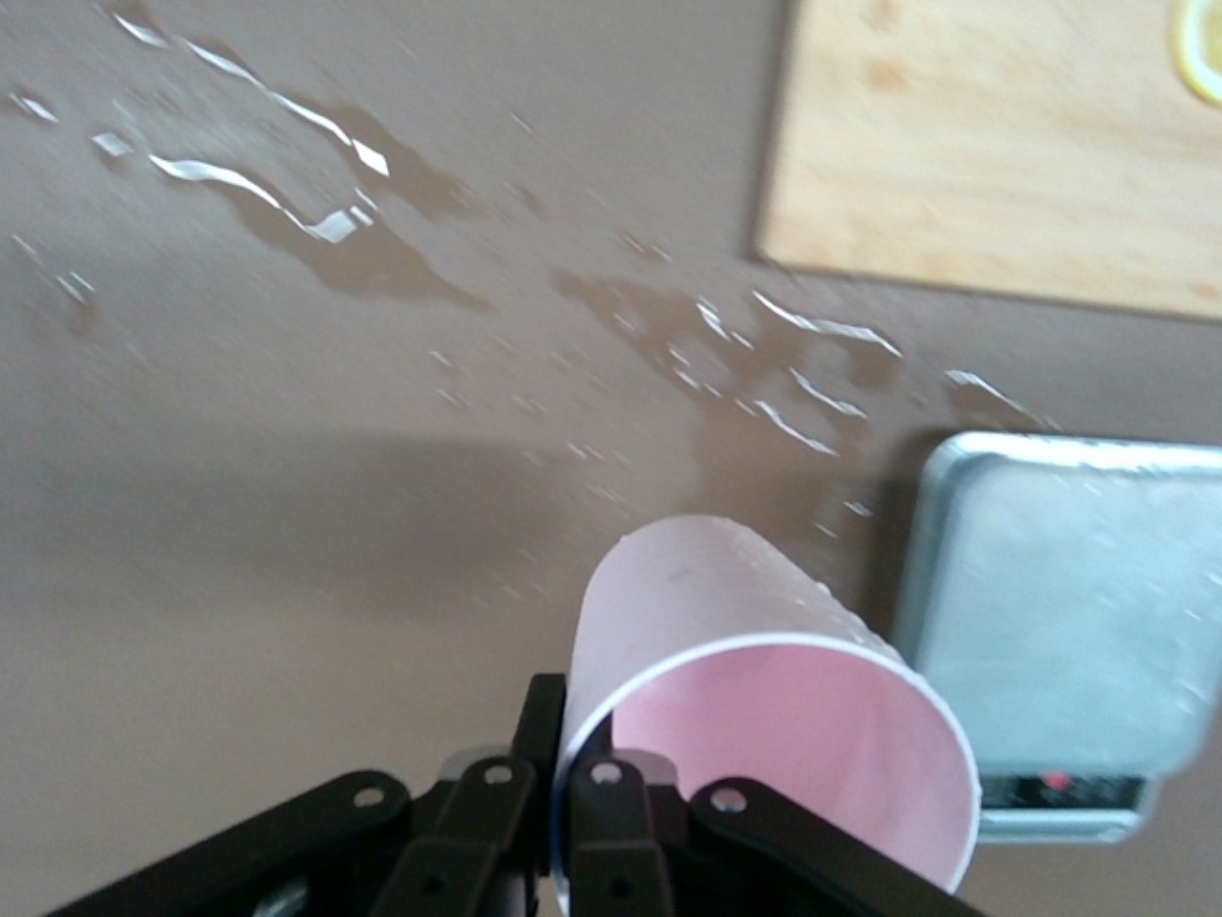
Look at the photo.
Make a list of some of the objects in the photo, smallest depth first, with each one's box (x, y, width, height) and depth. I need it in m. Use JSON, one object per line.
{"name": "wooden cutting board", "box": [760, 0, 462, 317], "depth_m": 0.278}
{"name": "silver kitchen scale", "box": [894, 432, 328, 410], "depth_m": 0.306}

